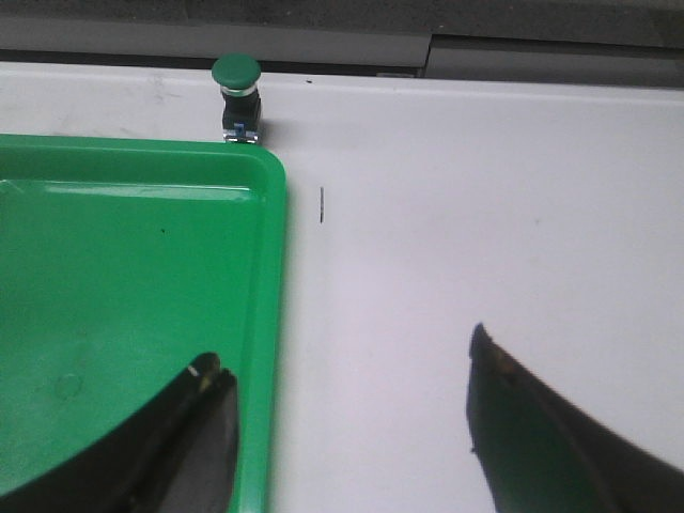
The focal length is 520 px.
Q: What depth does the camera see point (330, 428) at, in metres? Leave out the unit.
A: 0.337
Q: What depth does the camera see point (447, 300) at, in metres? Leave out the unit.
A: 0.397
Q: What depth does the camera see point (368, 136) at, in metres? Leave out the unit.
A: 0.491
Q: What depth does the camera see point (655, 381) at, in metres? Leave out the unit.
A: 0.370
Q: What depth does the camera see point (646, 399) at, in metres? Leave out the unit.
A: 0.363
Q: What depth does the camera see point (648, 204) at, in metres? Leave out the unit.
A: 0.463
